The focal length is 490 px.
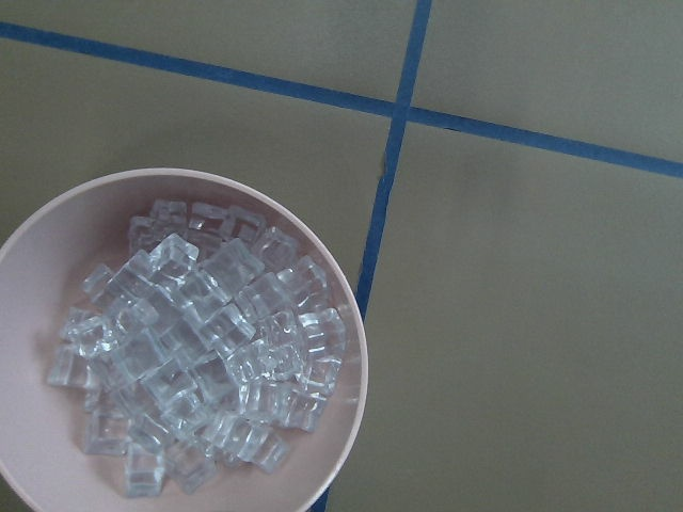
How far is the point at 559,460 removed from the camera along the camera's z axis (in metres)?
0.352

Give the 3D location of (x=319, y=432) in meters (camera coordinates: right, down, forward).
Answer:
(-0.014, 0.105, 0.291)

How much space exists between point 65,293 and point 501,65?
31.5 cm

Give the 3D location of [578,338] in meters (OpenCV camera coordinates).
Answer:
(0.166, 0.059, 0.347)

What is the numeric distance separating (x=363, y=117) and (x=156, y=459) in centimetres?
25.3

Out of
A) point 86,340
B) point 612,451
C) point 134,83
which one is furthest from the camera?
point 612,451

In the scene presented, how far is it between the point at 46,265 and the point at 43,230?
0.103 ft

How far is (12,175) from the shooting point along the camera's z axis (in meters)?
0.333

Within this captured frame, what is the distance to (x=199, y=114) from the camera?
332 mm

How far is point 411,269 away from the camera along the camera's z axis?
1.119 feet

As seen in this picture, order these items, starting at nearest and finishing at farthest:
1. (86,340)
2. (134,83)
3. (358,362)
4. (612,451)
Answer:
1. (358,362)
2. (86,340)
3. (134,83)
4. (612,451)

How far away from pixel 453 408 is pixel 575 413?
0.088 m

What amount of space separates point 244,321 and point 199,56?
18.1 centimetres

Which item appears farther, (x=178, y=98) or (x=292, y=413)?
(x=178, y=98)

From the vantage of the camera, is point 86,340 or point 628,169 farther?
point 628,169

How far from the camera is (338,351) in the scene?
0.953ft

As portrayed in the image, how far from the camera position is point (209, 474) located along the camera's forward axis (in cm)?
30.3

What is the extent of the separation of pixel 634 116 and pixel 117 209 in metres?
0.338

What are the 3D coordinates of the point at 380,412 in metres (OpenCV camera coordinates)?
(0.026, 0.111, 0.347)

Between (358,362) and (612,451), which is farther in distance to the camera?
(612,451)

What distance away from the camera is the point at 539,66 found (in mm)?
333

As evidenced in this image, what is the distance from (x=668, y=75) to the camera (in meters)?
0.335

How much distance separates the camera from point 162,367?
287 mm
